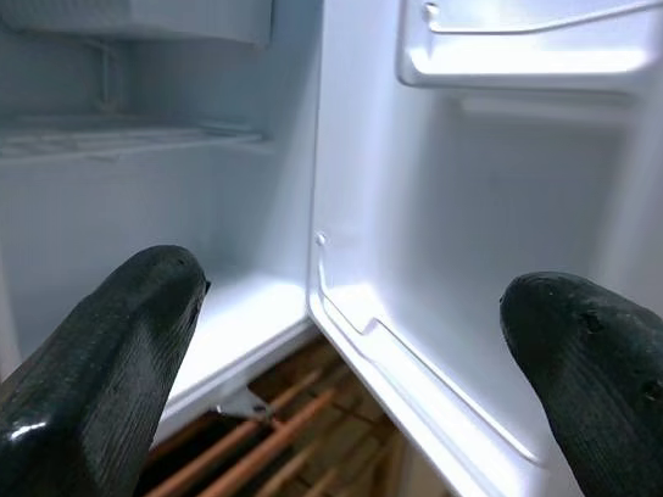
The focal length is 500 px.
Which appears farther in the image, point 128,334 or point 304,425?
point 304,425

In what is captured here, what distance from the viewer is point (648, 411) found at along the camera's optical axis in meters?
0.065

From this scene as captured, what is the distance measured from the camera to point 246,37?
0.470 m

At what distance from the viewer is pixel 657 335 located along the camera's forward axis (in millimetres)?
71

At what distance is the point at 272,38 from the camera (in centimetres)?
45.8

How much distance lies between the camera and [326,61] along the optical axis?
16.58 inches

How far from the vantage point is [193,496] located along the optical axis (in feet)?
1.236

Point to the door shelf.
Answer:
(533, 51)

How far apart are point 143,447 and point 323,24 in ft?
1.327

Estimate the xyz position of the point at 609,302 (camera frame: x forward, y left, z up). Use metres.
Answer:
(0.080, -0.044, -0.009)

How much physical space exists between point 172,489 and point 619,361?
1.206ft

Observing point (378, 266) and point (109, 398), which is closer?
point (109, 398)

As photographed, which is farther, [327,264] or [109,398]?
[327,264]

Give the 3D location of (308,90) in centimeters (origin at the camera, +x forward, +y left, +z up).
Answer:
(44.5, 2.1, 14.3)

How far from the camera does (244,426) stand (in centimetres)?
42.1

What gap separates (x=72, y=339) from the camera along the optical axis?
6.5 cm

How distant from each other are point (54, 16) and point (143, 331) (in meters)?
0.483
